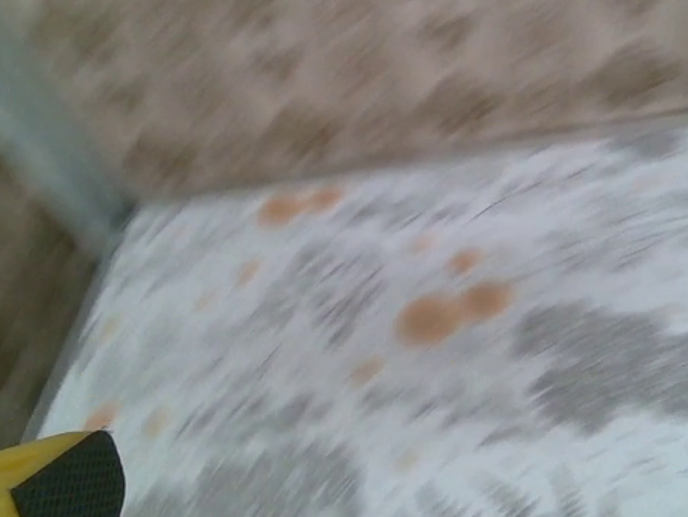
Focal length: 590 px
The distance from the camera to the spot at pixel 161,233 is 54.4 centimetres.
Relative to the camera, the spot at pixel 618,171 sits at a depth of 43.3 centimetres.
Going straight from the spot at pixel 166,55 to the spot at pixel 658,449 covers 45.2 centimetres.
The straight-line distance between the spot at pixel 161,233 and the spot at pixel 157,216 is 2.7 centimetres.
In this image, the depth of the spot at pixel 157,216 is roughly 56.3 centimetres.
